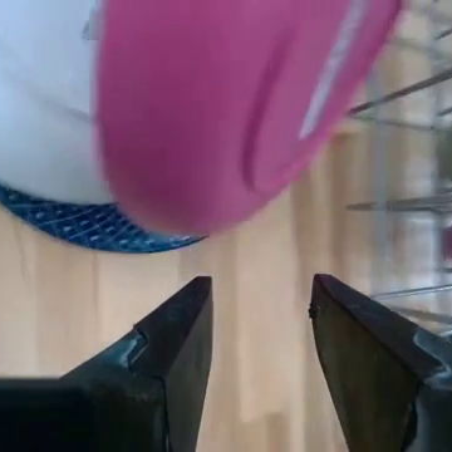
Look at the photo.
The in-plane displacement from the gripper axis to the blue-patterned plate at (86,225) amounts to 9.3 cm left and 2.7 cm down.
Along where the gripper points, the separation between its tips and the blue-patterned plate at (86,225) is 12.1 cm.
